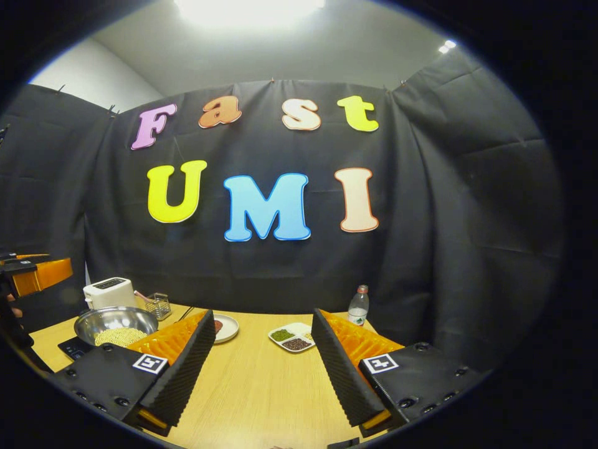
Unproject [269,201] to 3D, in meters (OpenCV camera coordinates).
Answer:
(-0.122, -0.111, 0.825)

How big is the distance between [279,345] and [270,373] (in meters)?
0.143

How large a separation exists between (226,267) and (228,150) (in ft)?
1.999

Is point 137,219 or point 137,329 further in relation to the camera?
point 137,219

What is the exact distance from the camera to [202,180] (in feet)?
2.684

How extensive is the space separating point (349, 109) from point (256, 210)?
0.794m

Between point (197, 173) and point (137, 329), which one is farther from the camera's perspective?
point (197, 173)

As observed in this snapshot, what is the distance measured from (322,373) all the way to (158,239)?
0.915 metres

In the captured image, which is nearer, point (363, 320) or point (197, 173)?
point (363, 320)

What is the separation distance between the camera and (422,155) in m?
0.773

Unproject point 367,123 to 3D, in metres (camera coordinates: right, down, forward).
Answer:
(0.380, -0.591, 0.884)

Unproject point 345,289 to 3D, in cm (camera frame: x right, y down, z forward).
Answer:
(21.2, 31.5, 82.5)

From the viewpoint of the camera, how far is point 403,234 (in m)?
0.802

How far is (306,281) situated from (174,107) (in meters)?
1.317

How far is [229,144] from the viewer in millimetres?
841

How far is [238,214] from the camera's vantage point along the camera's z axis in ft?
2.668

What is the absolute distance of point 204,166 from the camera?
0.814 metres

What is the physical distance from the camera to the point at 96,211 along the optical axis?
685 millimetres

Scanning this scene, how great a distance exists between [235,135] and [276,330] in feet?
3.188

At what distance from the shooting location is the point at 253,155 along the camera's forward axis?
2.771 ft

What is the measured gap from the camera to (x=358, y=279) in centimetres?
82.9
